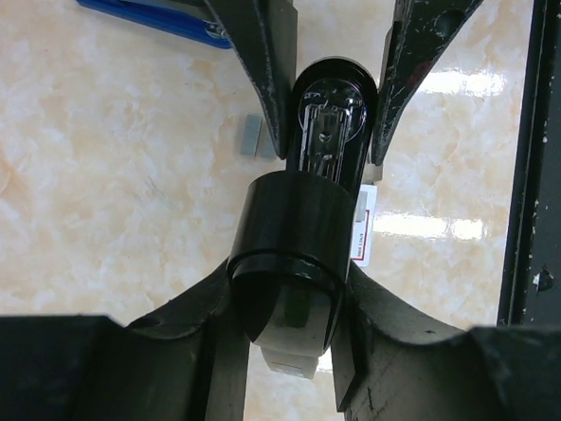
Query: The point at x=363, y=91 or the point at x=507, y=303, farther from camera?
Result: point at x=507, y=303
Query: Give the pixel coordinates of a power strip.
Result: No power strip in view.
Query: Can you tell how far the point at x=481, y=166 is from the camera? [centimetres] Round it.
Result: 31
